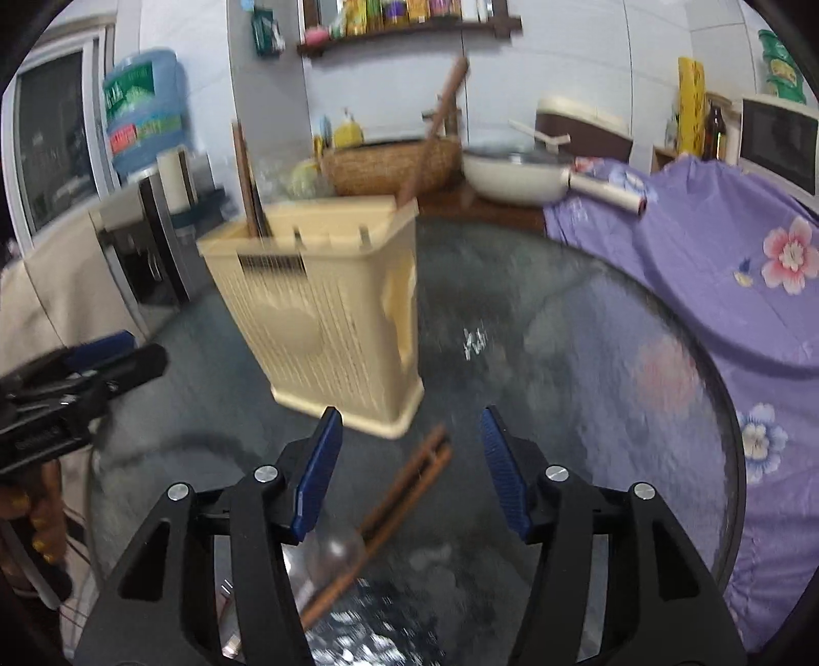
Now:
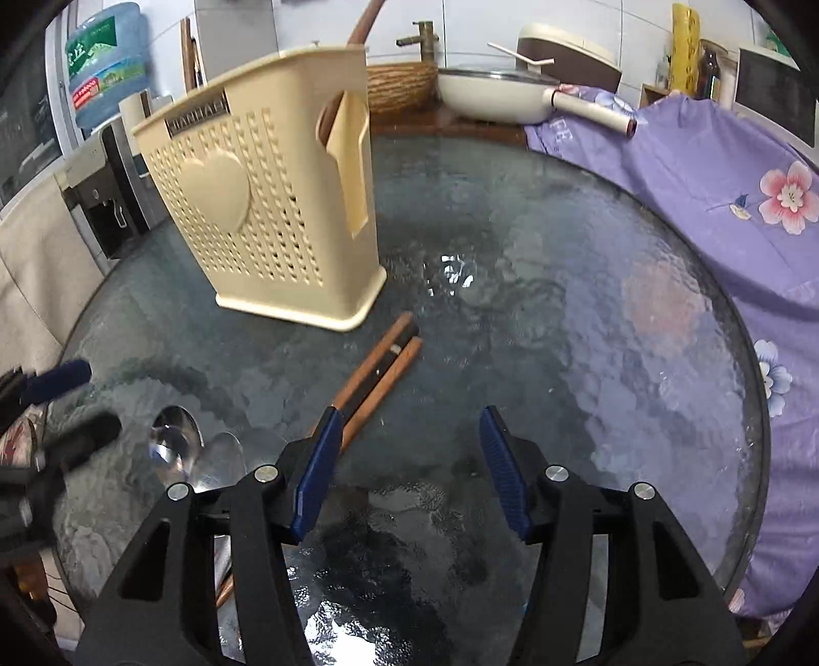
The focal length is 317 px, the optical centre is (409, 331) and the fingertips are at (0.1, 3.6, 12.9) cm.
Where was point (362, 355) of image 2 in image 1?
[405, 458]
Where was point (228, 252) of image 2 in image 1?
[292, 366]
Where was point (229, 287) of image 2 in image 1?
[286, 386]
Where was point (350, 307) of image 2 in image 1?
[396, 419]
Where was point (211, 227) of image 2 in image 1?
[278, 346]
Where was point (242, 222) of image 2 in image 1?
[311, 353]
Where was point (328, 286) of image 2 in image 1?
[380, 405]
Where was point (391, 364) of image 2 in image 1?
[430, 469]
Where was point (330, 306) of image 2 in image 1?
[380, 417]
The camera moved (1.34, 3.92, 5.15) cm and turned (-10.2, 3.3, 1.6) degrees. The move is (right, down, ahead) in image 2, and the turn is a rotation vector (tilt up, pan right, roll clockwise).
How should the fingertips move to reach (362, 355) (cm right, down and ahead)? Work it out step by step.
Same point in image 1: (405, 458)
Lens distortion: too large to triangulate
Depth ~ 18.2 cm
Right of the camera = (x - centre x) * depth / focal length = (362 - 409) * 18.2 / 317 = -2.7 cm
Down from the camera = (y - centre y) * depth / focal length = (355 - 331) * 18.2 / 317 = 1.4 cm
From the fingertips = (right, down, depth) - fingertips = (-2.7, 1.4, 18.2) - (0.1, 3.6, 12.9) = (-2.8, -2.2, 5.3) cm
Between the fingers? no
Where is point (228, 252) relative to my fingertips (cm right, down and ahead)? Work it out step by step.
Same point in image 1: (292, 366)
Lens distortion: too large to triangulate
Depth ~ 17.3 cm
Right of the camera ~ -11.5 cm
Down from the camera ~ -5.0 cm
From the fingertips = (right, down, depth) - fingertips = (-11.5, -5.0, 17.3) - (0.1, 3.6, 12.9) = (-11.6, -8.6, 4.4) cm
Between the fingers? no
